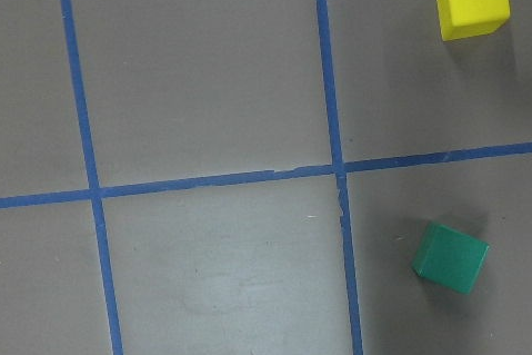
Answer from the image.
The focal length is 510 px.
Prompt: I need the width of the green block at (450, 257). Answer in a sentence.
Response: A grasp on the green block at (450, 257) requires a jaw opening of about 55 mm.

